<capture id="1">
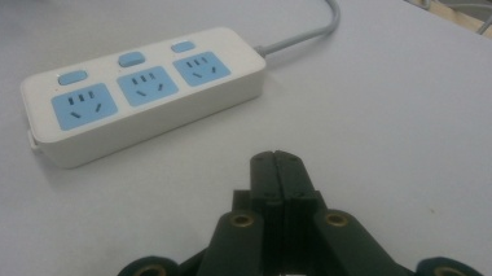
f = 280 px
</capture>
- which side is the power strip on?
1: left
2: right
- 1
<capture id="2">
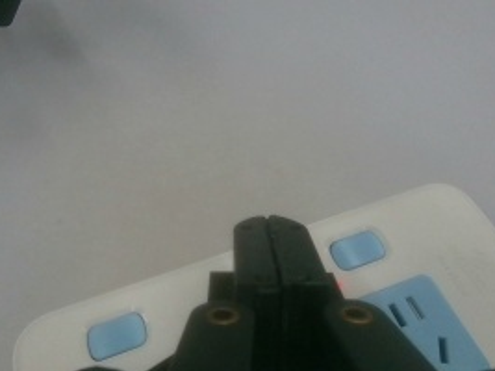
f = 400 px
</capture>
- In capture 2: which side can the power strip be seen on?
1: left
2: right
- 2
